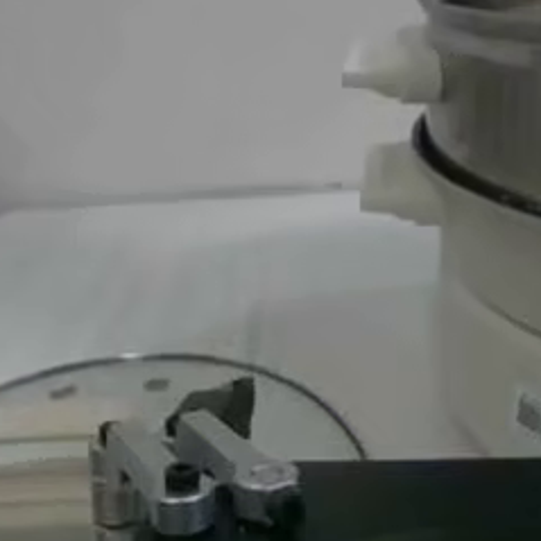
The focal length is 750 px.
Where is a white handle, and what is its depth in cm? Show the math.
Pixel: (392, 64)
Edge pixels: (345, 64), (440, 64)
Size in the image = 440 − 345 = 95 px
Physical size ≈ 4.4 cm
Depth = focal length × physical size / size in the image = 750 × 4.4 / 95 = 34.7 cm
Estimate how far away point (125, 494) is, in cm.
17.2
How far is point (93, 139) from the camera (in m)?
0.718
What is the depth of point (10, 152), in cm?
72.3
